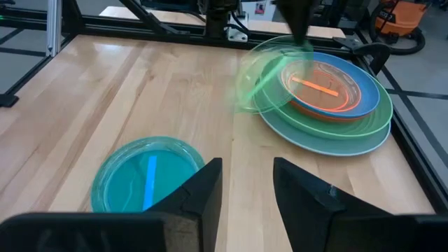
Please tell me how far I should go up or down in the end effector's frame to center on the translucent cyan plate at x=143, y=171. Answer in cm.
down by 12.3 centimeters

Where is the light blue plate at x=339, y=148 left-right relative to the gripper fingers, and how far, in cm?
right by 17.6 centimeters

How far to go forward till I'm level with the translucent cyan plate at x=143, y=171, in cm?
approx. 19.6 centimeters

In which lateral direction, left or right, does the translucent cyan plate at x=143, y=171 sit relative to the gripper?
left

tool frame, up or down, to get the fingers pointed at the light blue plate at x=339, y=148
down

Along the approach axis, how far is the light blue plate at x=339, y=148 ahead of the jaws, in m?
approx. 0.238 meters

